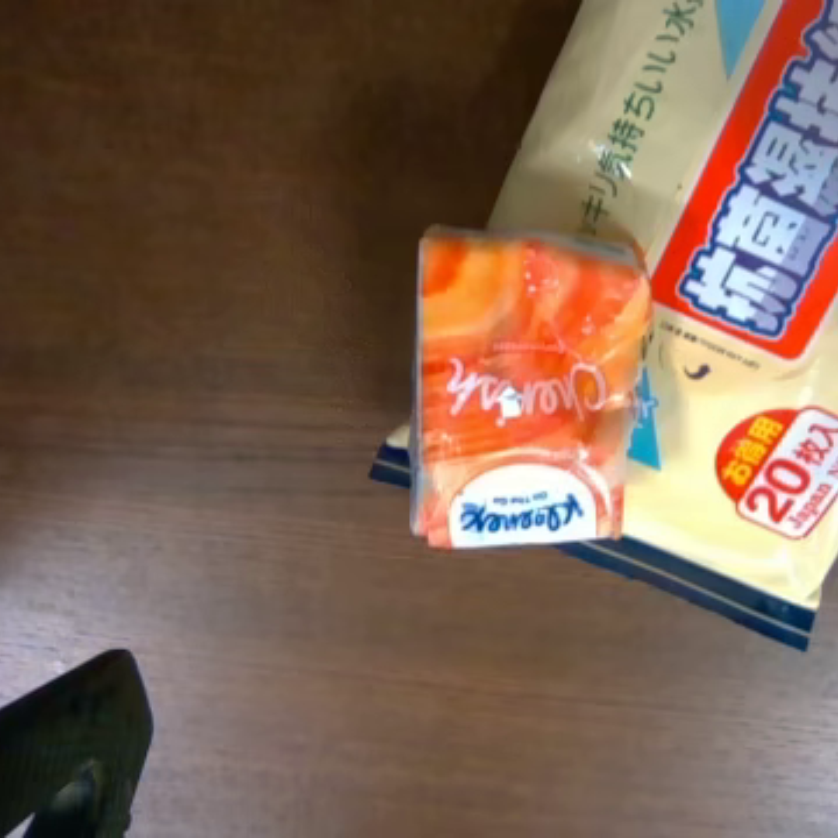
If you scatter-plot the objects' pixel coordinates on matplotlib's default y-up axes without inverting them, which of the packet at <757, 138> or the orange sachet at <534, 303> is plotted higher? Answer: the orange sachet
Suppose a bug flipped the camera feed horizontally. Would the orange sachet at <534, 303> then show up to the left or right of the packet at <757, 138>? Answer: right
